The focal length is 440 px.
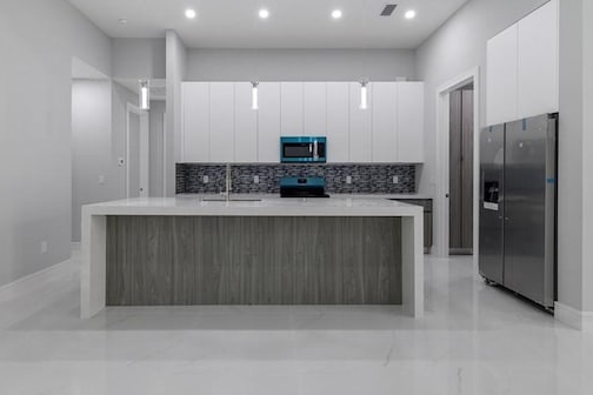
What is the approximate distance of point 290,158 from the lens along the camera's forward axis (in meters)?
6.04

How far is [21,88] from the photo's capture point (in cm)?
380

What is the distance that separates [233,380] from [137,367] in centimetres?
57

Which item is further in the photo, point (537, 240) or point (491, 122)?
point (491, 122)

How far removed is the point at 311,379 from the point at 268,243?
147 cm

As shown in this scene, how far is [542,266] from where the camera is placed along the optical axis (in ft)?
11.3

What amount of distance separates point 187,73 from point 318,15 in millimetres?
2231

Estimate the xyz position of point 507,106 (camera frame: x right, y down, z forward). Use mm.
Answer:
(1907, -828, 4007)

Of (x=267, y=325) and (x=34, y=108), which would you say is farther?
(x=34, y=108)

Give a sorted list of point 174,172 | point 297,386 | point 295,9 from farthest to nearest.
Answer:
point 174,172 > point 295,9 > point 297,386

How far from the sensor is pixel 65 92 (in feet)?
15.2

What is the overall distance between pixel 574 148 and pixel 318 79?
12.7 feet

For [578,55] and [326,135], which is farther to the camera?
[326,135]

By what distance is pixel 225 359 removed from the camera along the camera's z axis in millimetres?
2528

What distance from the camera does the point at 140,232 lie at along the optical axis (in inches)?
139

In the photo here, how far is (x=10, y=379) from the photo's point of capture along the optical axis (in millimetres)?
2227

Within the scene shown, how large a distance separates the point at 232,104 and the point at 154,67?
1.17m

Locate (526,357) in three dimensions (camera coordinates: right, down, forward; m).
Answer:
(1.35, 0.94, 2.64)

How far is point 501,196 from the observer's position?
4012 mm

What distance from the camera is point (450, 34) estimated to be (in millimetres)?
5262

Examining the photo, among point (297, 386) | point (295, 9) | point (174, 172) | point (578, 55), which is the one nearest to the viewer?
point (297, 386)

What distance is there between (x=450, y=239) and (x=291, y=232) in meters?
3.20

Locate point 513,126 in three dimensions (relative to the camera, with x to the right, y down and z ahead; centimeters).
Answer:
(185, -61, 378)
